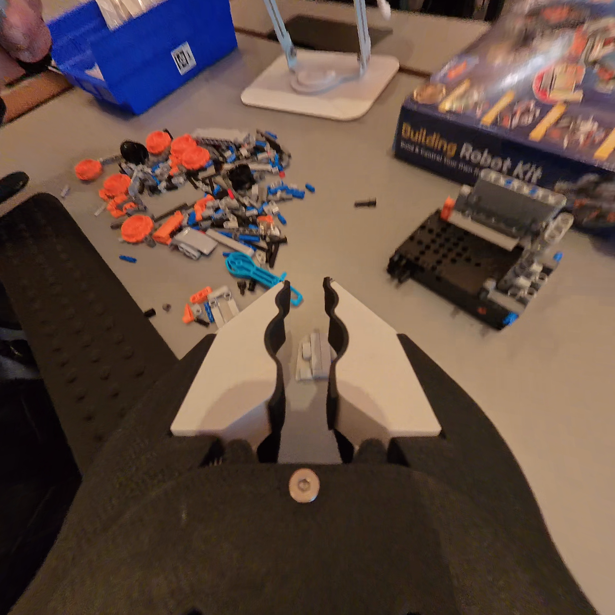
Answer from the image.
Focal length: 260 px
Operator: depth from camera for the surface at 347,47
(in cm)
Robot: 46.0 cm from the camera.
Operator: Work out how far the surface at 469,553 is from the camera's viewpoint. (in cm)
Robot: Roughly 4.1 cm from the viewpoint.
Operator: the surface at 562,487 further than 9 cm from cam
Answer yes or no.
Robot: yes
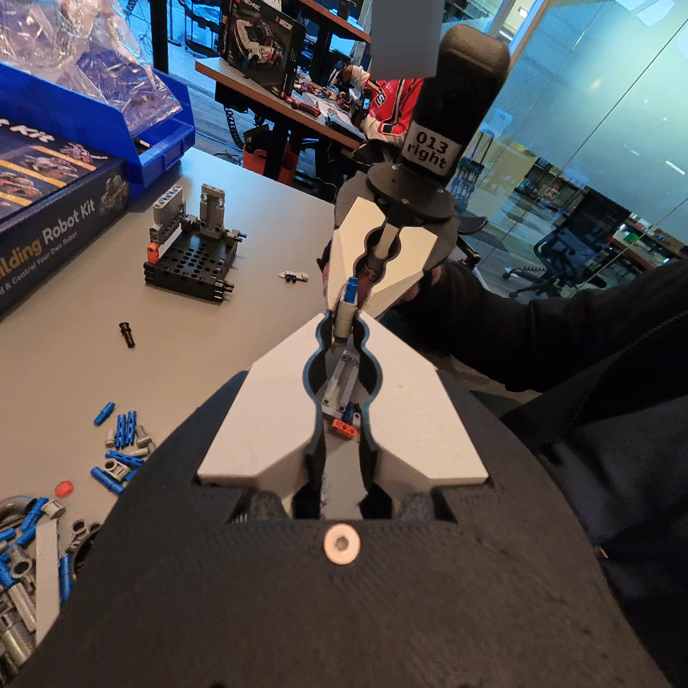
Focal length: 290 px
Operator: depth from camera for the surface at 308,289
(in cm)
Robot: 39.0 cm from the camera.
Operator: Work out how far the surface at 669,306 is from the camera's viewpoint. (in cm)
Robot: Roughly 26.4 cm from the viewpoint.
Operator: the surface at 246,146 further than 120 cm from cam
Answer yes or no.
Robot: yes
